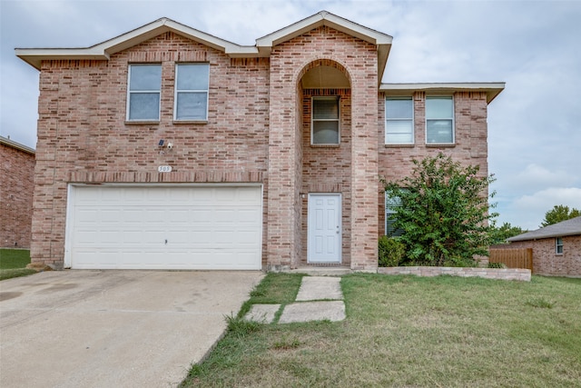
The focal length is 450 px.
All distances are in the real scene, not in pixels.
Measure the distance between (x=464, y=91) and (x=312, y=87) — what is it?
4855 millimetres

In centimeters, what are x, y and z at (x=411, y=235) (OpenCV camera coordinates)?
(333, 115, 1222)

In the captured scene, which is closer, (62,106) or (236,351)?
(236,351)

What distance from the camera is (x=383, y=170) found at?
14047mm

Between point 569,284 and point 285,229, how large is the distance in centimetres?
705

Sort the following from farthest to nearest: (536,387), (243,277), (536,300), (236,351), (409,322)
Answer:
(243,277) > (536,300) > (409,322) > (236,351) > (536,387)

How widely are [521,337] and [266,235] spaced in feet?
22.8

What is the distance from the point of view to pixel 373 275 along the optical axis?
33.4 feet

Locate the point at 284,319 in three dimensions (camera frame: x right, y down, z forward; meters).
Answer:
(-0.09, 1.82, 6.46)

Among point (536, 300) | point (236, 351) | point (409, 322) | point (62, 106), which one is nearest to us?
point (236, 351)

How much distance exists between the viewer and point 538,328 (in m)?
5.86

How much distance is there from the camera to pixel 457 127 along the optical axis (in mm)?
14117

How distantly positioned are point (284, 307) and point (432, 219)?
6.40m

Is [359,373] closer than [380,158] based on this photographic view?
Yes

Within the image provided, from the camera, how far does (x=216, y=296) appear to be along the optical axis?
820 cm

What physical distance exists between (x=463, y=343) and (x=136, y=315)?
4691 mm

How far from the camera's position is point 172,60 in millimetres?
12156

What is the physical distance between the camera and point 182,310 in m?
7.19

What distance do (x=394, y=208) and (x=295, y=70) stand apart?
4770 mm

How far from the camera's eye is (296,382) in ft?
13.7

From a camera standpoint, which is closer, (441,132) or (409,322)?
(409,322)

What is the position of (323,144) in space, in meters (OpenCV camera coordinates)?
(1.01, -1.50, 13.59)

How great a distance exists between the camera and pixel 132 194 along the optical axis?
39.2 feet
